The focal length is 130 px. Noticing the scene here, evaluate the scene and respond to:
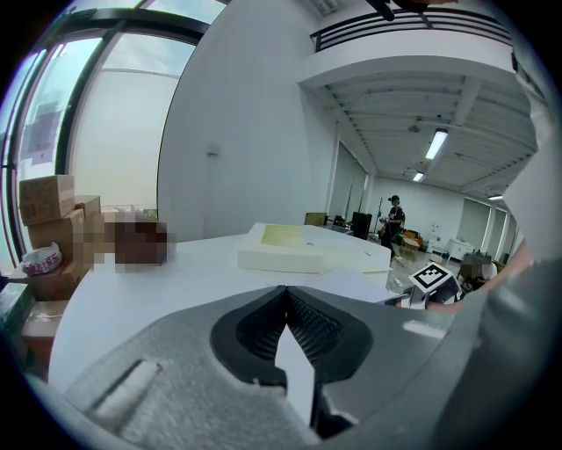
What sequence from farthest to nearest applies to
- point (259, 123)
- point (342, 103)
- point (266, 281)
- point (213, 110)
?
point (342, 103), point (259, 123), point (213, 110), point (266, 281)

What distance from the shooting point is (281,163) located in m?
1.38

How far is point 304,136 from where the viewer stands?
1.51m

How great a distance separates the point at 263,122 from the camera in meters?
1.09

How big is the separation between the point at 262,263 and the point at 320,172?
1.94m

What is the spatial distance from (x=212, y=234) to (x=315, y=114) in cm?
200.5

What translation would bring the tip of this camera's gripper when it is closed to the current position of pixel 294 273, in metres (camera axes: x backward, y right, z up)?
(-0.247, 0.024, -0.094)

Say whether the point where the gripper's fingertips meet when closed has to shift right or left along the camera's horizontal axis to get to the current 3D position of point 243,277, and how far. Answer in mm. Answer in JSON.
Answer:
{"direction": "left", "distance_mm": 109}

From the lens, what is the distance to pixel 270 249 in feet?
1.19

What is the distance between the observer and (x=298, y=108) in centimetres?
131.9

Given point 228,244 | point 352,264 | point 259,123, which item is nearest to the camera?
point 352,264

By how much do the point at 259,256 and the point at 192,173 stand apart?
88.1 centimetres

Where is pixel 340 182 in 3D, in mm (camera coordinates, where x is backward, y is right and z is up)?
(-2998, 1384, 948)

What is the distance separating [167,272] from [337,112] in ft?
9.30

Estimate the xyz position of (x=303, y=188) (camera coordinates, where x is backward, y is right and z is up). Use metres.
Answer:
(-1.756, 0.275, 0.447)

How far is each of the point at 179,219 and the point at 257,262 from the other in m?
0.85

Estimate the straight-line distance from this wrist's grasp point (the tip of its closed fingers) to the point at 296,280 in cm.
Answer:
24.1

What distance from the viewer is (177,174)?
751 mm

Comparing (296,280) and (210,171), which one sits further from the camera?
(210,171)

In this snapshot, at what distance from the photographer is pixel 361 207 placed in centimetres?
461.7

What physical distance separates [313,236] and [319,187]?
1.51 m

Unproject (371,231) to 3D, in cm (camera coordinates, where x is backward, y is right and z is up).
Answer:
(-479.0, 360.0, -41.3)

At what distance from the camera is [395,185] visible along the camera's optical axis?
4.02 m

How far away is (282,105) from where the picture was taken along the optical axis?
1.16 meters

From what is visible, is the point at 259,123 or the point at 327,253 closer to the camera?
the point at 327,253

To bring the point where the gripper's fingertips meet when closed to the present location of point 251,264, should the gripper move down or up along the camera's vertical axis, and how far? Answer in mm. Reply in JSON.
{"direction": "down", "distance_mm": 67}

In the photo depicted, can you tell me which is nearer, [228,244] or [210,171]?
[228,244]
